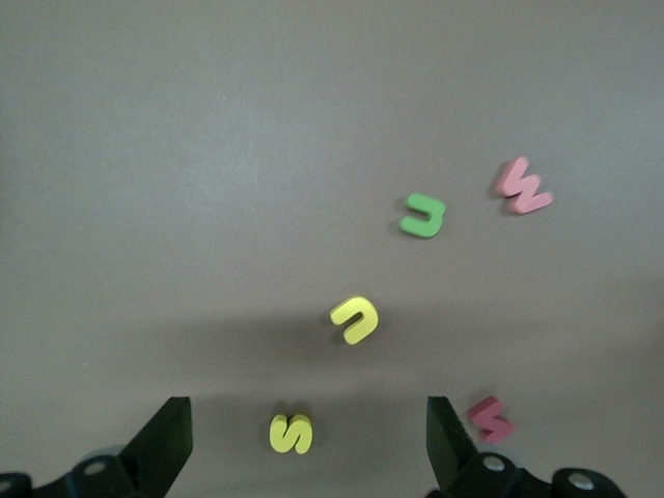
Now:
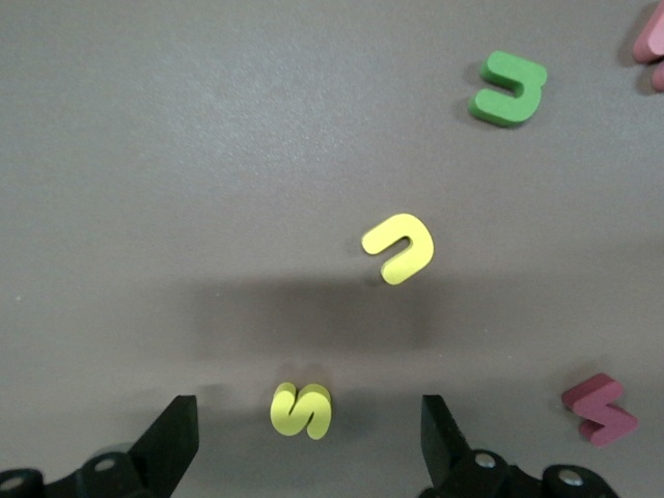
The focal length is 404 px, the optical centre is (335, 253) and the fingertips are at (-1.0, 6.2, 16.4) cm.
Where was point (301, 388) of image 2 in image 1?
[290, 417]
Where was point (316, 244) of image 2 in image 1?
[299, 317]
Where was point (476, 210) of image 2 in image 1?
[405, 293]
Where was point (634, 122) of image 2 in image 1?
[499, 234]
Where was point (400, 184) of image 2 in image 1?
[355, 274]
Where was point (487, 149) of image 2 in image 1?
[410, 253]
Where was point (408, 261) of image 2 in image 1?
[361, 329]
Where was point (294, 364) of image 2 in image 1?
[285, 401]
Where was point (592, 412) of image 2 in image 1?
[485, 422]
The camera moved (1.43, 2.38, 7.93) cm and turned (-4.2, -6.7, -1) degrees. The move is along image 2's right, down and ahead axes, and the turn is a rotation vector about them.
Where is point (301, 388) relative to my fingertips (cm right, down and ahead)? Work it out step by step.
In image 1: (290, 417)
Lens distortion: small
Corrected for the turn = (290, 417) rotated by (4.2, 6.7, 1) degrees = (335, 382)
Parallax in x = 335 - 301 = 34 px
Pixels from centre = 335 - 335 = 0 px
Depth = (focal length * move right - pixels from centre * move ahead) / parallax = (404 * 1.43 - 0 * 7.93) / 34 = (577.72 - 0) / 34 = 577.72 / 34 = 17.0 cm
Right of the camera = (x - centre x) * depth / focal length = (301 - 335) * 17.0 / 404 = -1.4 cm
Down from the camera = (y - centre y) * depth / focal length = (388 - 253) * 17.0 / 404 = 5.7 cm
From the fingertips = (right, down, depth) - fingertips = (-1.4, 5.7, 17.0) - (-1.0, 6.2, 16.4) = (-0.4, -0.5, 0.6) cm
Would the fingertips close on that exact spot? maybe
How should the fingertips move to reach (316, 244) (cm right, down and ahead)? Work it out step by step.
In image 1: (299, 317)
Lens distortion: small
Corrected for the turn = (299, 317) rotated by (4.2, 6.7, 1) degrees = (346, 287)
Parallax in y = 287 - 244 = 43 px
Pixels from centre = 287 - 253 = 34 px
Depth = (focal length * move down - pixels from centre * move ahead) / parallax = (404 * 2.38 - 34 * 7.93) / 43 = (961.52 - 269.62) / 43 = 691.9 / 43 = 16.1 cm
Right of the camera = (x - centre x) * depth / focal length = (316 - 335) * 16.1 / 404 = -0.8 cm
Down from the camera = (y - centre y) * depth / focal length = (244 - 253) * 16.1 / 404 = -0.4 cm
From the fingertips = (right, down, depth) - fingertips = (-0.8, -0.4, 16.1) - (-1.0, 6.2, 16.4) = (0.2, -6.6, -0.3) cm
Would the fingertips close on that exact spot? no
